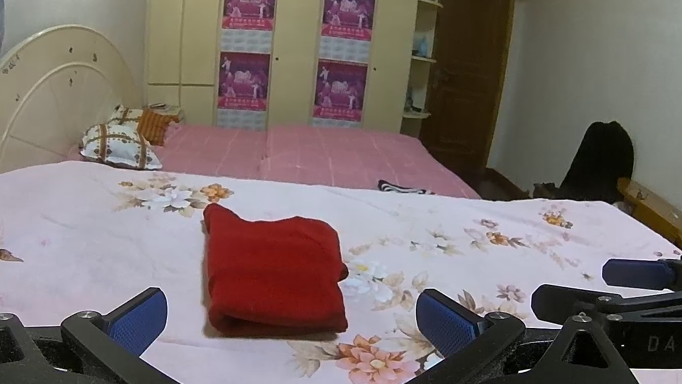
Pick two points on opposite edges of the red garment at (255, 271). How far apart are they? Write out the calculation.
Actual size ≈ 19.5 cm
Endpoints: (202, 271), (348, 272)
Apparent size = √((348 − 202)² + (272 − 271)²) = 146 px
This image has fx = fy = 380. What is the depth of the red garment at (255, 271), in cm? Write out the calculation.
Depth = focal length × actual size / apparent size = 380 × 19.5 / 146 = 50.8 cm
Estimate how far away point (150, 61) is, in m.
2.726
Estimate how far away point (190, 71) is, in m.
2.785
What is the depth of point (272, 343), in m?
0.425
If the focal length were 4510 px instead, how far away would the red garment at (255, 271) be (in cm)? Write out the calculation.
Depth = focal length × actual size / apparent size = 4510 × 19.5 / 146 = 602.4 cm
